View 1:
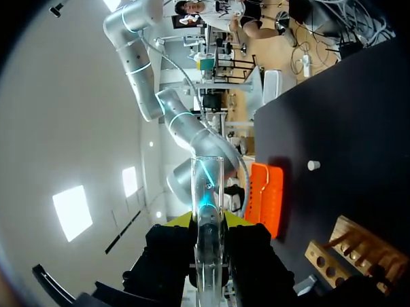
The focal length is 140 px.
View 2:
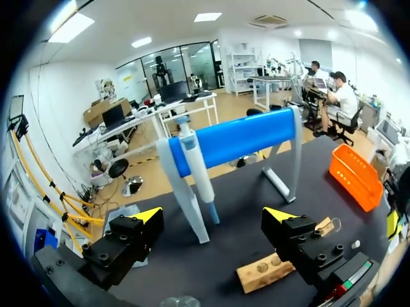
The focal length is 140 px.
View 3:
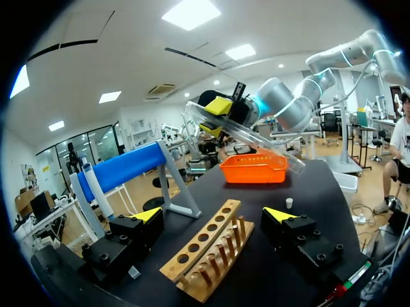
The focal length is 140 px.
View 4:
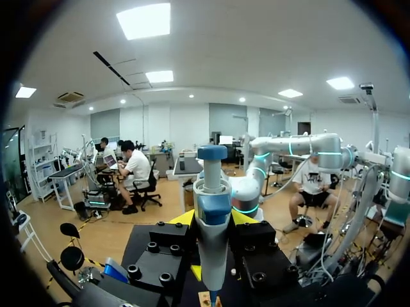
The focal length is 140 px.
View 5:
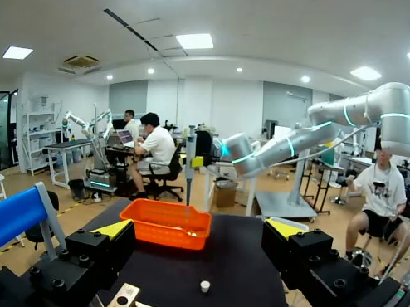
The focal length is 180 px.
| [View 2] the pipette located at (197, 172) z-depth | 0.2 metres |
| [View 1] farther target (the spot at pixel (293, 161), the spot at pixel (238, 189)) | the spot at pixel (238, 189) |
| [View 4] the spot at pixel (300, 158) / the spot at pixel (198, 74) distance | 3.1 metres |
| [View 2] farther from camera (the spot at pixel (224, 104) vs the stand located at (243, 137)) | the spot at pixel (224, 104) |
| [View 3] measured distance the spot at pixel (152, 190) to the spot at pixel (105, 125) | 4.1 metres |
